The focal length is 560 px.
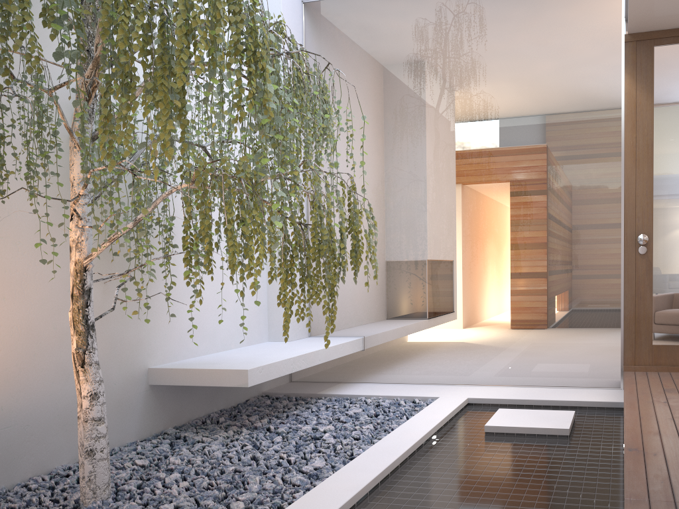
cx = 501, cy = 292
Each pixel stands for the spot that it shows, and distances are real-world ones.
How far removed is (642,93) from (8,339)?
3.96 metres

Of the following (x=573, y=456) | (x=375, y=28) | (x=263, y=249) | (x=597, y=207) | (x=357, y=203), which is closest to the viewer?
(x=263, y=249)

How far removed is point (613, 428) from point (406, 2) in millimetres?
3591

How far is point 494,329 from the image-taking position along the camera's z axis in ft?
14.3

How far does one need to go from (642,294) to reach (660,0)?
195cm

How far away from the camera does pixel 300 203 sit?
258cm

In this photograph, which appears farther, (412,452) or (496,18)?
(496,18)

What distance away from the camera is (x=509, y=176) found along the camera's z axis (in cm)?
428

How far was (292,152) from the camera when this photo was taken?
229 centimetres

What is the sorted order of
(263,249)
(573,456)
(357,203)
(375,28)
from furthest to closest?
(375,28), (573,456), (357,203), (263,249)

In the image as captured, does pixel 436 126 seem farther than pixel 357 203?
Yes

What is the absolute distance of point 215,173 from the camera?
2.03m

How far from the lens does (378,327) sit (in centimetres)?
457

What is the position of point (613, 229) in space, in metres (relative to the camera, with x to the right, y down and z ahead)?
(0.86, -0.46, 4.13)

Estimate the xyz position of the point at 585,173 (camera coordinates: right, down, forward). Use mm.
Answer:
(649, -881, 4155)

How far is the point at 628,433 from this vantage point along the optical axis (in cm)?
261

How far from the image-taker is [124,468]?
2.81 meters

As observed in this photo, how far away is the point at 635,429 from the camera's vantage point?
8.76 feet

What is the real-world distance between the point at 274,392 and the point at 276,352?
671 millimetres

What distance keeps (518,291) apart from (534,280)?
0.14m

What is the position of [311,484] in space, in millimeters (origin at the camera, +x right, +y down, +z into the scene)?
(-816, 866, 2516)

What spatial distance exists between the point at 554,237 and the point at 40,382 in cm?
317

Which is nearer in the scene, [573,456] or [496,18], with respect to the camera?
[573,456]
